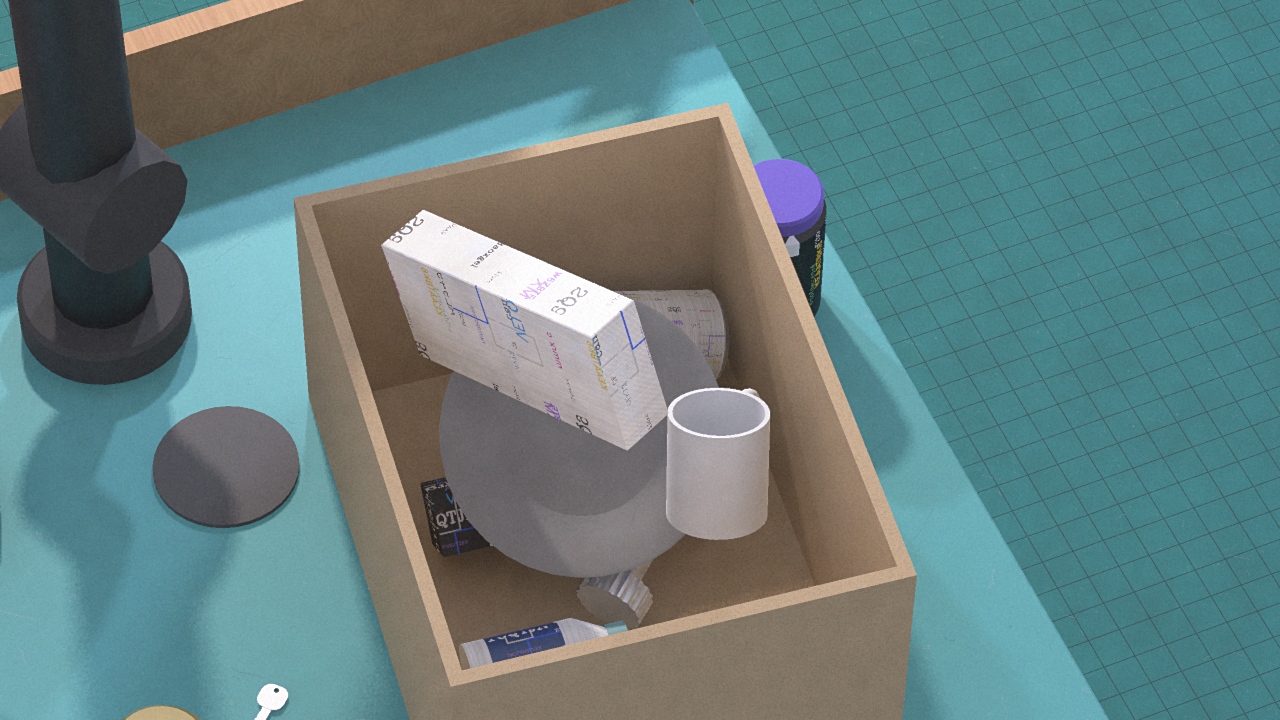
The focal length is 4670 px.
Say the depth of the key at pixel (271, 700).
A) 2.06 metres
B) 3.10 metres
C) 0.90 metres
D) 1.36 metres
B) 3.10 metres
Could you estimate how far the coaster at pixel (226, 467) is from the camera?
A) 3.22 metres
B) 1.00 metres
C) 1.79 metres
A) 3.22 metres
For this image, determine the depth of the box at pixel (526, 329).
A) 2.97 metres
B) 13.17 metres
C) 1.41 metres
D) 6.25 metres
A) 2.97 metres
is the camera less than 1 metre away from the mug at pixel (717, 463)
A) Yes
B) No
B) No
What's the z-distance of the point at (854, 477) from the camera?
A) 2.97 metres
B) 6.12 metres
A) 2.97 metres
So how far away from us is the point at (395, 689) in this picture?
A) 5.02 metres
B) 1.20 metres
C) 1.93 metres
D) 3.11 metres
D) 3.11 metres
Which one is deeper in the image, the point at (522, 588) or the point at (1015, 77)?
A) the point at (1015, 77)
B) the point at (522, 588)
A) the point at (1015, 77)
